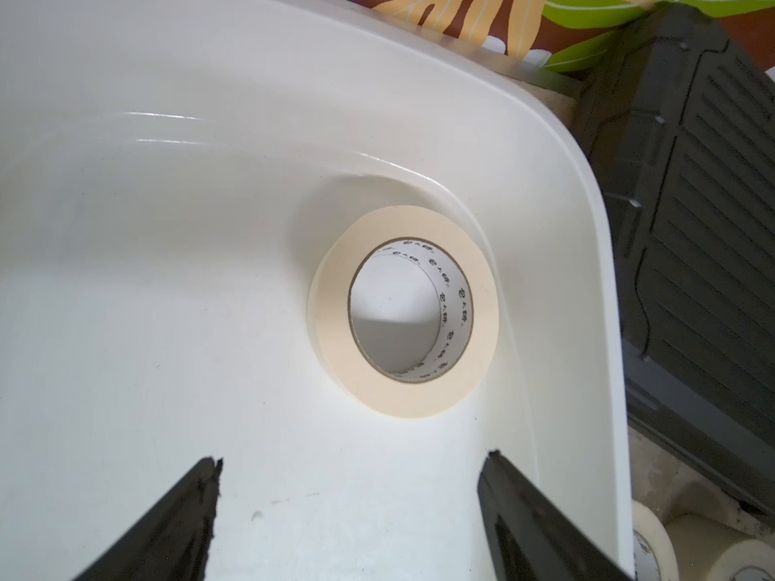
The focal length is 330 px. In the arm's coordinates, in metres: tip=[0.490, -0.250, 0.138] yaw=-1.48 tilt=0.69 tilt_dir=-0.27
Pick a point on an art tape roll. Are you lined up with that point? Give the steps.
Art tape roll: at (411, 234)
Going straight down, the gripper lands at: (305, 409)
Error right in the picture ≈ 0.057 m
Error up in the picture ≈ 0.097 m
Picture right, in the arm's axes = (cos(yaw), sin(yaw)) = (cos(-1.48), sin(-1.48)) = (0.091, -0.996)
Picture up, in the arm's axes = (-sin(yaw), cos(yaw)) = (0.996, 0.091)
Move = error right * picture right + error up * picture up = 0.057 * (0.091, -0.996) + 0.097 * (0.996, 0.091) = (0.102, -0.048) m
Goal = tip + move = (0.490, -0.250) + (0.102, -0.048) = (0.592, -0.298) m
Length of the move = sqrt(0.102^2 + (-0.048)^2) = 0.113 m
Lined up (within 0.02 m)? 0.113 >= 0.02, so no
